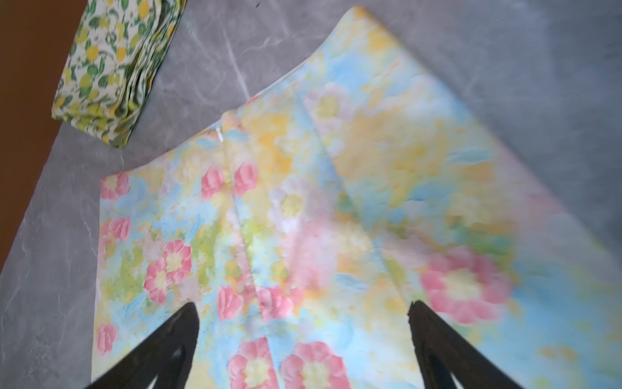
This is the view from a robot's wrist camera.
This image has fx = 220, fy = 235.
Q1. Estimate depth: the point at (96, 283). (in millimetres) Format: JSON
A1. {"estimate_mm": 273}

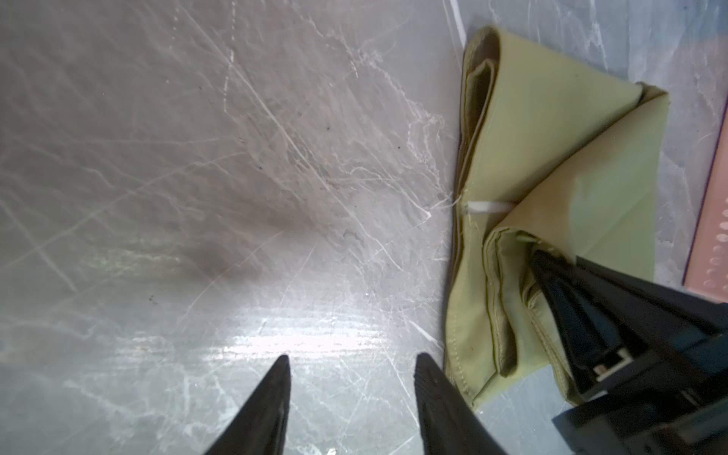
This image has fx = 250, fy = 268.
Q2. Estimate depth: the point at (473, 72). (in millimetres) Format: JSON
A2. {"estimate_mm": 151}

